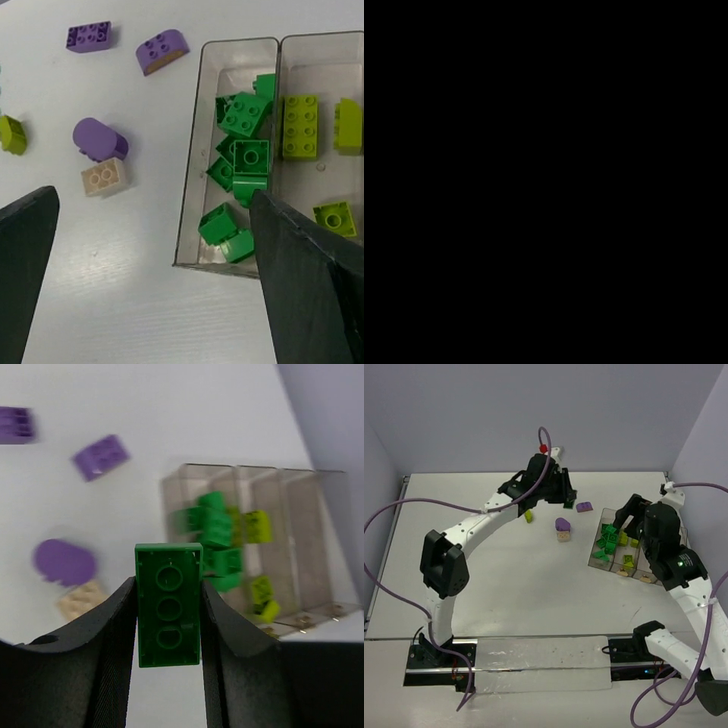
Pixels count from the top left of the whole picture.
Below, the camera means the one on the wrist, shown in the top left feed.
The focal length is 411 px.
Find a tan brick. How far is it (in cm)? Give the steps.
Pixel: (103, 176)
Edges: (100, 162), (107, 192)
Size in the image = √((107 - 100)² + (192 - 162)²) = 31 px
True size ≈ 3.6 cm
Distance = focal length × true size / size in the image = 411 × 3.6 / 31 = 47.7 cm
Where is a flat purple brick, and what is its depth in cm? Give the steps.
Pixel: (89, 36)
Edges: (86, 24), (91, 52)
Size in the image = √((91 - 86)² + (52 - 24)²) = 28 px
True size ≈ 3.8 cm
Distance = focal length × true size / size in the image = 411 × 3.8 / 28 = 55.8 cm
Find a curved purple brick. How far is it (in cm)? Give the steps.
Pixel: (163, 51)
Edges: (139, 62), (184, 37)
Size in the image = √((184 - 139)² + (62 - 37)²) = 51 px
True size ≈ 6.1 cm
Distance = focal length × true size / size in the image = 411 × 6.1 / 51 = 49.2 cm
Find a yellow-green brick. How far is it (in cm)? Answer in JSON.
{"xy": [12, 135], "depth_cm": 52.1}
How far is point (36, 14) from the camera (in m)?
0.612
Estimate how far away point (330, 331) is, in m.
0.076
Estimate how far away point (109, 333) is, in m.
0.434
